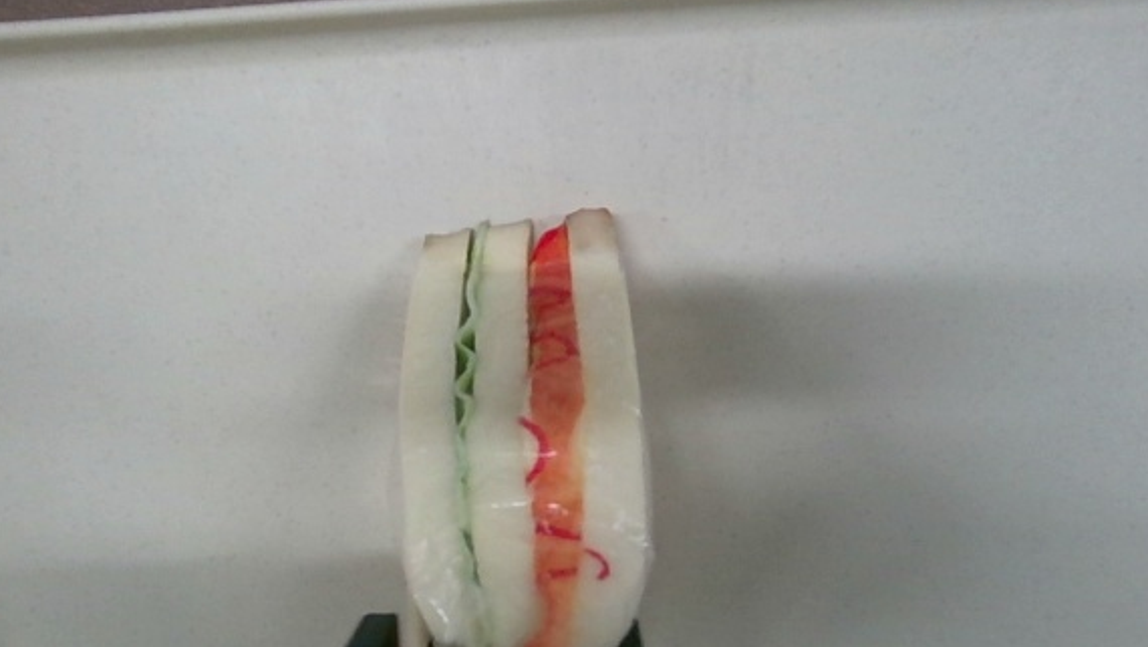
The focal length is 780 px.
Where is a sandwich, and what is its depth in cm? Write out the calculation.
Location: (524, 492)
Edge pixels: (403, 546), (649, 541)
Apparent span = √((649 − 403)² + (546 − 541)²) = 246 px
Real span ≈ 4.4 cm
Depth = focal length × real span ÷ apparent span = 780 × 4.4 ÷ 246 = 14.0 cm
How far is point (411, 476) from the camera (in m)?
0.14
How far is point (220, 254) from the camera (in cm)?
19.4
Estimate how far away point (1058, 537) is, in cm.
21.6
